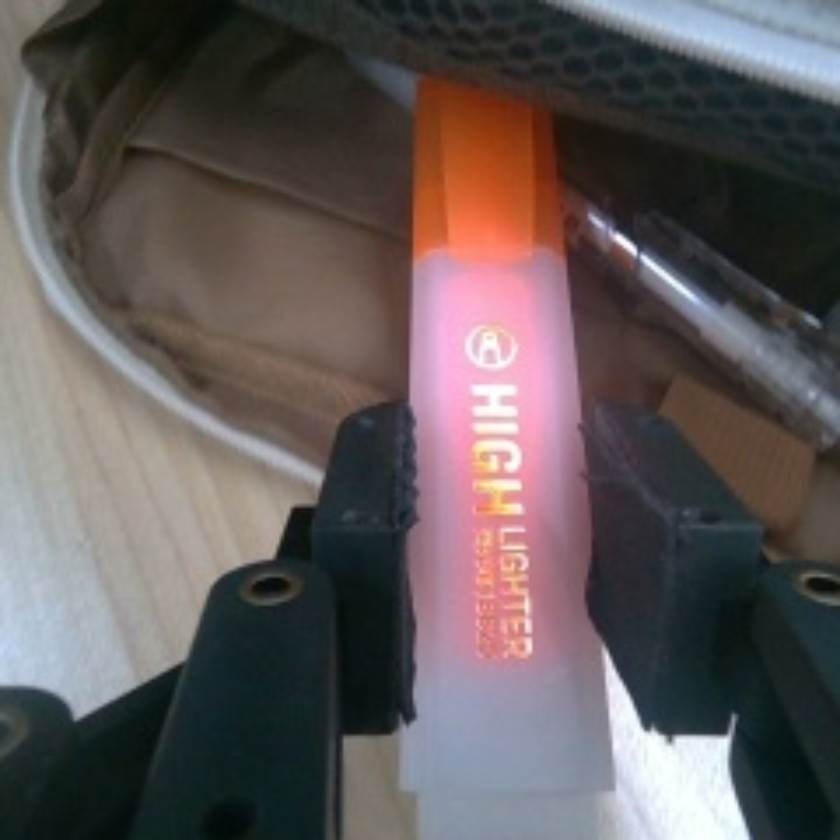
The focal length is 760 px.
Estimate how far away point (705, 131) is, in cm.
10.9
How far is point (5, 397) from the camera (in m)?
0.146
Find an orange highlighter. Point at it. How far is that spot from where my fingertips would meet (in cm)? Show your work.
Where the fingertips would meet: pixel (492, 463), depth ≈ 11.2 cm
Orange highlighter: pixel (509, 761), depth ≈ 7.2 cm
Forward = object depth − fingertip depth = 7.2 − 11.2 = -4.0 cm
Right of the fingertips ≈ -0.2 cm
Down from the fingertips ≈ 2.6 cm
Straight-line distance = √(forward² + right² + down²) = √((-4.0)² + (-0.2)² + 2.6²) = 4.8 cm
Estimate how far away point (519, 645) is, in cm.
7.6
